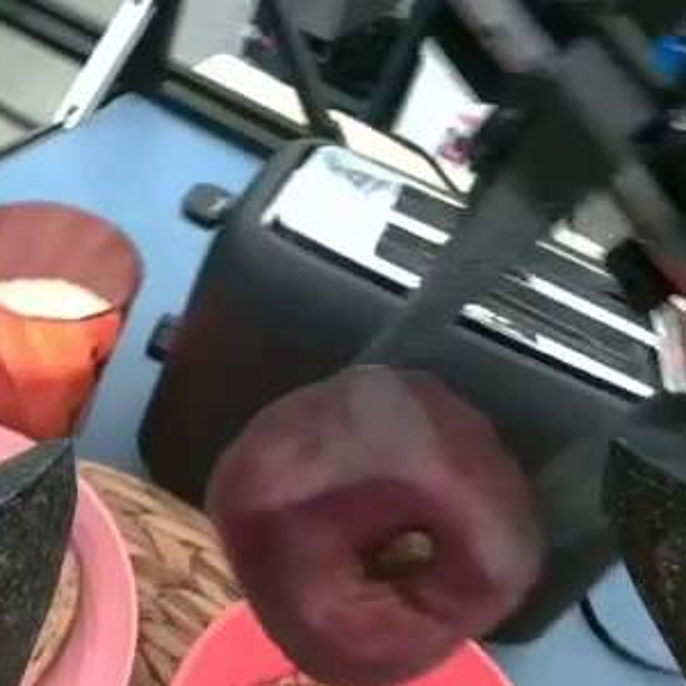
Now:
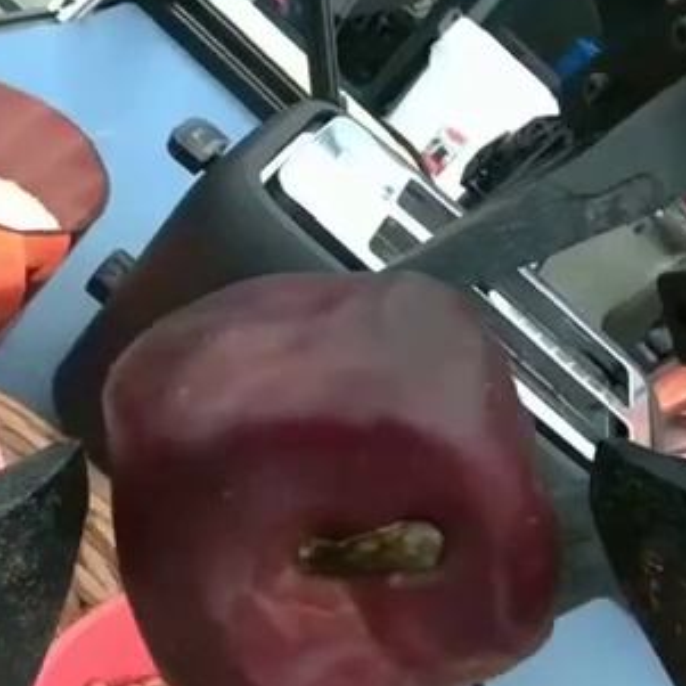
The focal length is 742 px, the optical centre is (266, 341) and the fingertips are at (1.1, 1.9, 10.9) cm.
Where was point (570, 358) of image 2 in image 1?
[599, 305]
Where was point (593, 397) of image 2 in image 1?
[624, 334]
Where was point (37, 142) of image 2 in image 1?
[73, 241]
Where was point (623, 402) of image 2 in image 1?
[651, 331]
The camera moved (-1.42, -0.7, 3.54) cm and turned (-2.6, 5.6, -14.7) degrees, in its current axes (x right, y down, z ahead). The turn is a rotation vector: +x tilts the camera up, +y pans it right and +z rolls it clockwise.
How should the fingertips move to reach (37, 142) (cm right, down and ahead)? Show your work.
Match in image 1: (73, 241)
Lens distortion: small
Corrected for the turn = (73, 241) rotated by (2.6, -5.6, 14.7) degrees = (30, 146)
Disparity in x = 30 - 37 = -7 px, too small to triangulate
Depth ≈ 32.7 cm
Right of the camera = (x - centre x) × depth / focal length = (37 - 266) × 32.7 / 742 = -10.1 cm
Down from the camera = (y - centre y) × depth / focal length = (142 - 341) × 32.7 / 742 = -8.8 cm
From the fingertips = (right, down, depth) - fingertips = (-10.1, -8.8, 32.7) - (1.1, 1.9, 10.9) = (-11.2, -10.7, 21.8) cm
Would the fingertips close on that exact spot? no
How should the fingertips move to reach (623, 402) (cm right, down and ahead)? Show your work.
Match in image 1: (651, 331)
Lens distortion: small
Corrected for the turn = (651, 331) rotated by (2.6, -5.6, 14.7) degrees = (558, 384)
Disparity in x = 558 - 623 = -65 px
Pixels from centre = 558 - 266 = 292 px
Depth = (focal length × move right - pixels from centre × move ahead) / disparity = (742 × (-1.42) - 292 × 3.54) / (-65) = (-1053.64 - 1033.68) / (-65) = -2087.32 / (-65) = 32.1 cm
Right of the camera = (x - centre x) × depth / focal length = (623 - 266) × 32.1 / 742 = 15.4 cm
Down from the camera = (y - centre y) × depth / focal length = (402 - 341) × 32.1 / 742 = 2.6 cm
From the fingertips = (right, down, depth) - fingertips = (15.4, 2.6, 32.1) - (1.1, 1.9, 10.9) = (14.3, 0.7, 21.2) cm
Would the fingertips close on that exact spot? no
